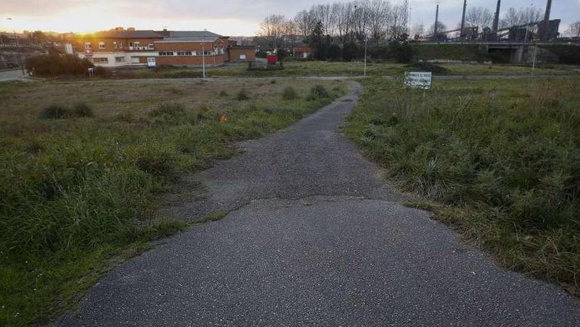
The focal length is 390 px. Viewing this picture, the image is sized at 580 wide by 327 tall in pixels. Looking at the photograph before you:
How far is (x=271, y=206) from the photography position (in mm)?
5651

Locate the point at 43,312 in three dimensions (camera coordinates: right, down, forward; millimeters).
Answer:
(-2057, 1239, 3281)

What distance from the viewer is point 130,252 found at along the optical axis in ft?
14.1

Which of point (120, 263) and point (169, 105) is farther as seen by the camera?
point (169, 105)

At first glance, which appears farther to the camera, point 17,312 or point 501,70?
point 501,70

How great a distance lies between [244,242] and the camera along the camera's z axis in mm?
4487

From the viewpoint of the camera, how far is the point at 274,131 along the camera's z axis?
12.2 meters

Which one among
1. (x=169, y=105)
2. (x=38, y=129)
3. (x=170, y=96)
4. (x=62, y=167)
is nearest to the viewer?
(x=62, y=167)

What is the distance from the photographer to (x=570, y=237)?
421 centimetres

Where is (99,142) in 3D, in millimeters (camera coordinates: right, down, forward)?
(-4130, -447, 8529)

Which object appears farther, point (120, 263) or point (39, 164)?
point (39, 164)

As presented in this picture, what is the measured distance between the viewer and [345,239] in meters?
4.52

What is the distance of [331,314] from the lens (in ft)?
10.4

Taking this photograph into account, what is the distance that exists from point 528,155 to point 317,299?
478 cm

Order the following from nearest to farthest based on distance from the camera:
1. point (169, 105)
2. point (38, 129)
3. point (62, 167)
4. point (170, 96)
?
1. point (62, 167)
2. point (38, 129)
3. point (169, 105)
4. point (170, 96)

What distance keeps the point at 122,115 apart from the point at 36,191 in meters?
11.4

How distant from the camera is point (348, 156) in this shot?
28.1 feet

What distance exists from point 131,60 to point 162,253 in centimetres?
8097

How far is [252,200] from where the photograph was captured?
5872mm

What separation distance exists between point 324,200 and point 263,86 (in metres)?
32.9

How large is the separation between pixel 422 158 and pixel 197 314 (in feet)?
16.4

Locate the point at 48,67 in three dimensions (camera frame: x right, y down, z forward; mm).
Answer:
(-33585, -13266, 55113)

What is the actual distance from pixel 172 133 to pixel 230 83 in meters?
35.0
